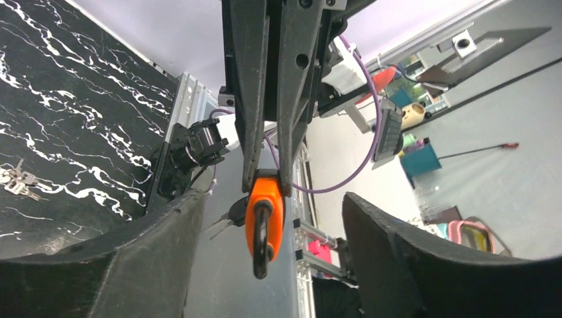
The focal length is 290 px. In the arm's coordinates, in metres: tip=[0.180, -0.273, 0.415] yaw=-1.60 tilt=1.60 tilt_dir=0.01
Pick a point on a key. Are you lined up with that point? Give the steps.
Key: pixel (16, 187)
Going straight down, the gripper lands at: (267, 197)
Gap right in the image ≈ -0.060 m
Gap up in the image ≈ 0.150 m
Image right, in the arm's axes = (cos(yaw), sin(yaw)) = (cos(-1.60), sin(-1.60)) = (-0.029, -1.000)
Image up, in the arm's axes = (-sin(yaw), cos(yaw)) = (1.000, -0.029)
Move = gap right × image right + gap up × image up = -0.060 × (-0.029, -1.000) + 0.150 × (1.000, -0.029) = (0.152, 0.056) m
New position = tip + move = (0.180, -0.273) + (0.152, 0.056) = (0.332, -0.217) m
Length of the move = √(0.152² + 0.056²) = 0.162 m
Lined up (within 0.02 m)? 0.162 ≥ 0.02, so no
